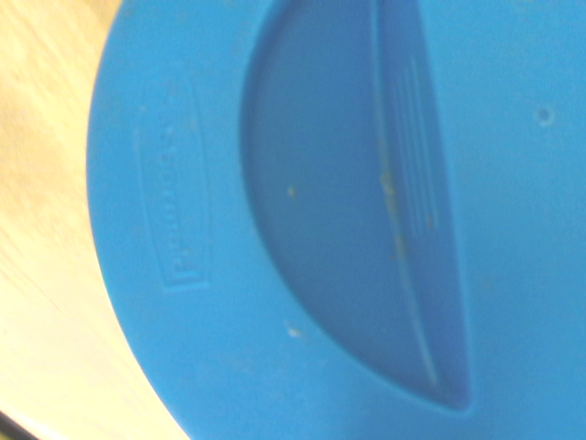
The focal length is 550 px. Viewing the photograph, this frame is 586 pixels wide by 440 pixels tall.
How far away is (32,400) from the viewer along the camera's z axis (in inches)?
15.27

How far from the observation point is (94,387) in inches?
15.34

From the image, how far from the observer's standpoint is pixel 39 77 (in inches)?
11.26

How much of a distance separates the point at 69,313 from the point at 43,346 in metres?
0.032

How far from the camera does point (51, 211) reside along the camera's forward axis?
0.323 metres

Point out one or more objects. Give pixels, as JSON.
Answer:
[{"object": "blue lid", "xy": [348, 230]}]

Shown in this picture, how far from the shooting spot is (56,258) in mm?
338

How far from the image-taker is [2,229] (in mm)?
324

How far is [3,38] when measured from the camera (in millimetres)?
276

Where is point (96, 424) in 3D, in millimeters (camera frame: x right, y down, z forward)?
(-144, 153, 408)

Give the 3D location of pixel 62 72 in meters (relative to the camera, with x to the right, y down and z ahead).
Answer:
(-0.118, -0.072, 0.285)

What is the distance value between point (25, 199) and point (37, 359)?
0.391 feet

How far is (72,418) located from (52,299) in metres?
0.105

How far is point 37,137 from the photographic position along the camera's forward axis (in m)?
0.302

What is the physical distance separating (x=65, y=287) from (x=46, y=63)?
0.455 feet
